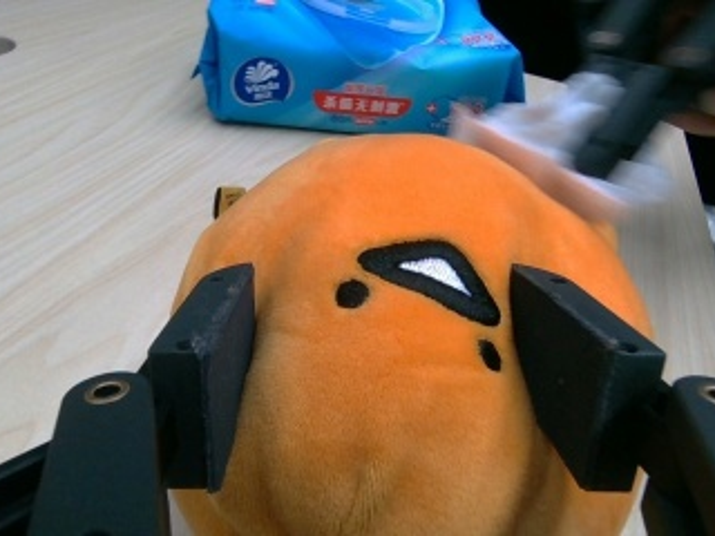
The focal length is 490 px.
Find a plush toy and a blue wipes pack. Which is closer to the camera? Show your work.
Plush toy: at (392, 443), depth ≈ 7.5 cm
Blue wipes pack: at (342, 65), depth ≈ 28.0 cm
Comparison: 7.5 < 28.0
Closer to the camera: plush toy
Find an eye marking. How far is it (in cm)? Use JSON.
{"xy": [427, 266], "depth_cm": 8.8}
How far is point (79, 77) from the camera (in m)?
0.34
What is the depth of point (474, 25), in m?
0.32
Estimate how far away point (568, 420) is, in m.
0.07
